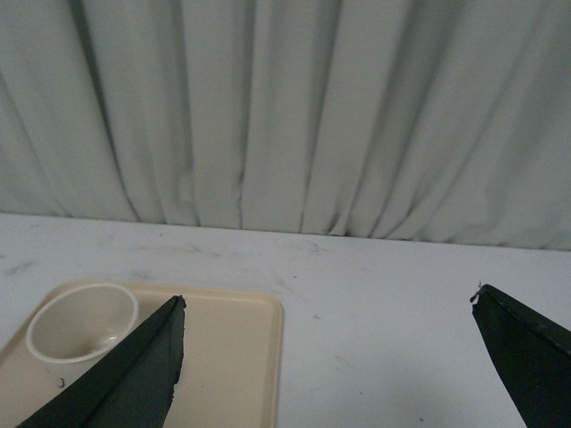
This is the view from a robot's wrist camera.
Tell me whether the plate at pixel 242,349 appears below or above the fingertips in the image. below
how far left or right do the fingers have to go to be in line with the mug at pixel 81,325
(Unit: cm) left: 23.4 centimetres
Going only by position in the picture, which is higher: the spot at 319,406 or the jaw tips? the jaw tips
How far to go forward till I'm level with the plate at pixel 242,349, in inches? 8.2 inches
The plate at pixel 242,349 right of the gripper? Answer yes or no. no
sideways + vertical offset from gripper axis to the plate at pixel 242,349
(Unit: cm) left: 6.0 centimetres, then down: 27.3 centimetres
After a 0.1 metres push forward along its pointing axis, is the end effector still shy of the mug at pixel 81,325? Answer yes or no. yes
